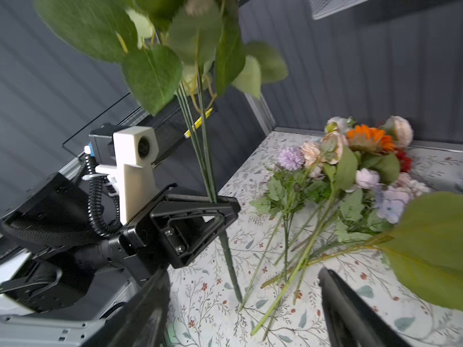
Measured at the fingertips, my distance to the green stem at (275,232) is 44.3 centimeters.
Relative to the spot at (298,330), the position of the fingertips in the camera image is higher.
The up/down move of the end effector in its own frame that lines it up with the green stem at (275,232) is 28.6 centimeters down.
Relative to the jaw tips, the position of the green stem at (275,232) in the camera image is higher.
